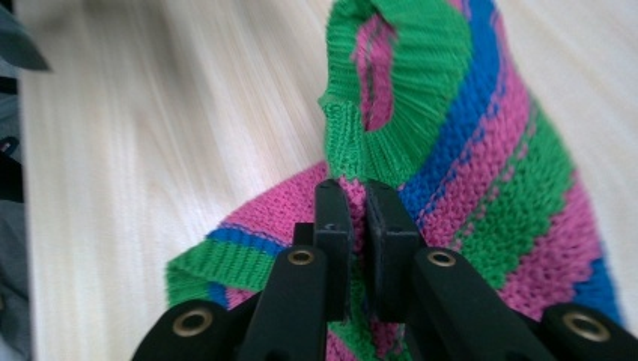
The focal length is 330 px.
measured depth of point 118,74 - 20.6 cm.
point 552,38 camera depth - 16.8 cm.
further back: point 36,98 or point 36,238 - Point 36,98.
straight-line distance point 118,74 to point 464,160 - 21.2 cm.
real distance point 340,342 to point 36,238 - 16.9 cm.
